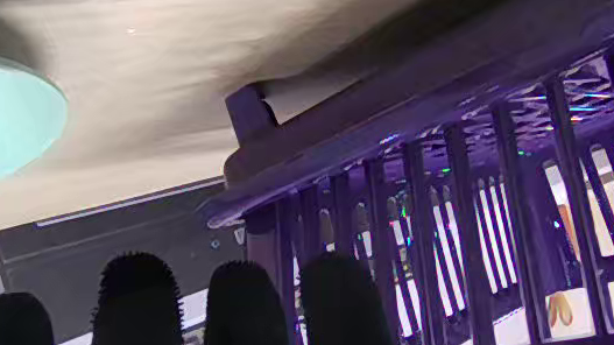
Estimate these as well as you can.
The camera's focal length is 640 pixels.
Say which is more distant from the camera: the point at 121,76 or the point at 516,300.
The point at 121,76 is farther.

The point at 133,153 is less than 8 inches from camera, true?
Nope.

For this photo, is the point at 485,120 or the point at 55,281 closer to the camera?
It's the point at 485,120.

How far is the point at 445,321 from where the picture was taken?
Depth: 9.9 inches.

